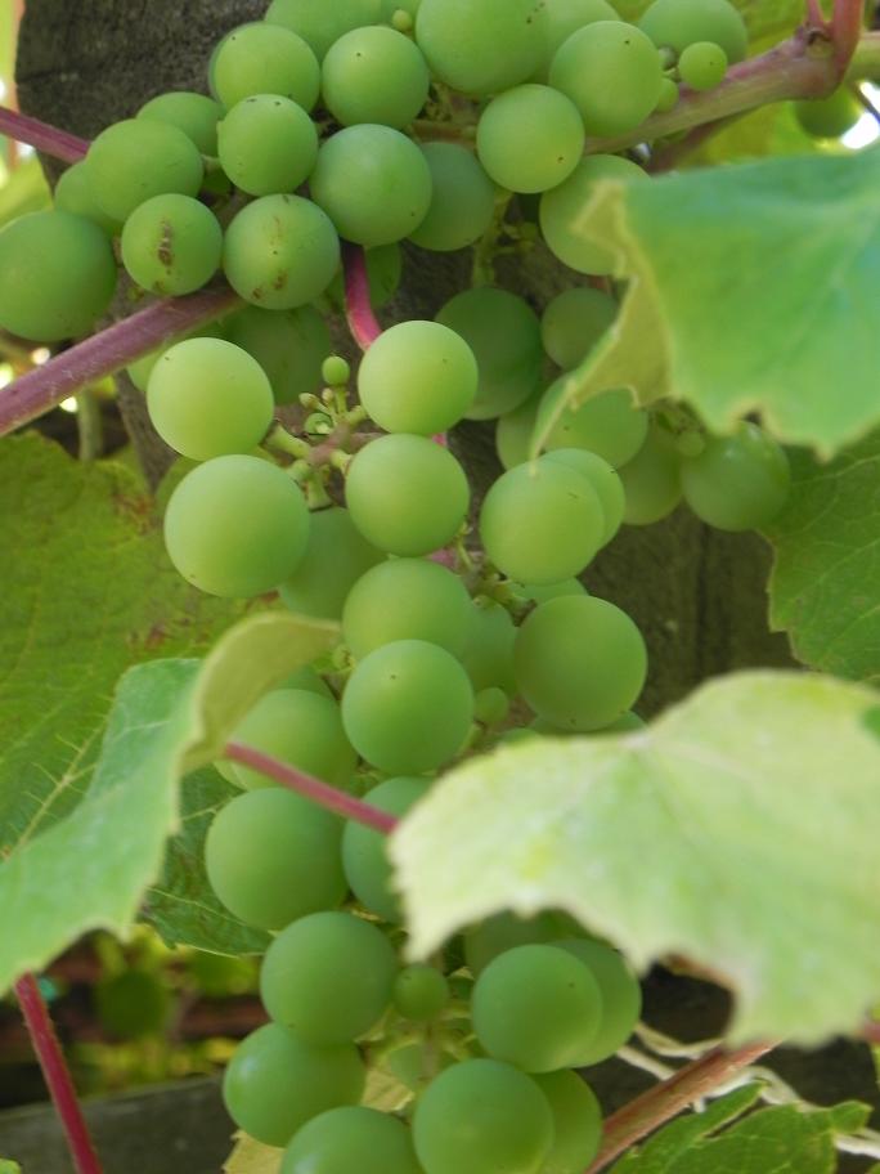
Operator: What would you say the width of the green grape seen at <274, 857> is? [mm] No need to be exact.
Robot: 14
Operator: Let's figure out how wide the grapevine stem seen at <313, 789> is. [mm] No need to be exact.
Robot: 2
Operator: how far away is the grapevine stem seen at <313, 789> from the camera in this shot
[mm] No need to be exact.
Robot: 224
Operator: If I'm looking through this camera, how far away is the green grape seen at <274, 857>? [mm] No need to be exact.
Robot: 233
